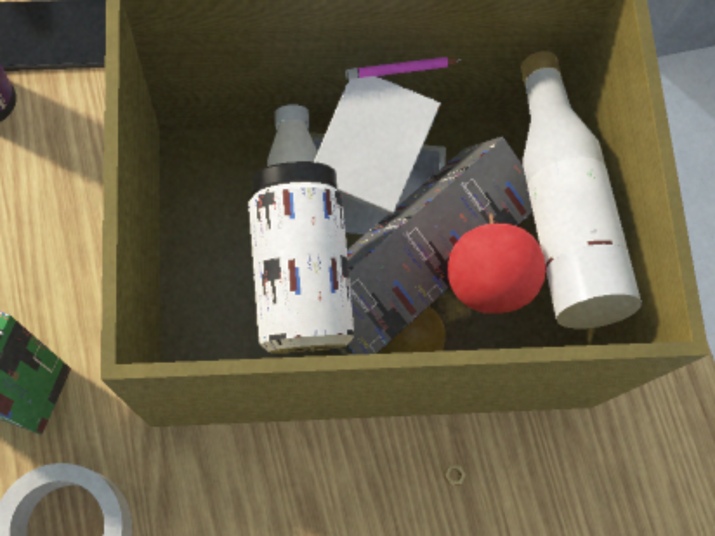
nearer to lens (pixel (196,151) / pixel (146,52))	pixel (146,52)
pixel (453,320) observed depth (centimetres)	79.6
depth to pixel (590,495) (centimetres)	75.8
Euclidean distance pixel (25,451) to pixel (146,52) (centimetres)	36.0
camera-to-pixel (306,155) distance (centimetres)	73.6
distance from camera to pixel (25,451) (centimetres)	72.5
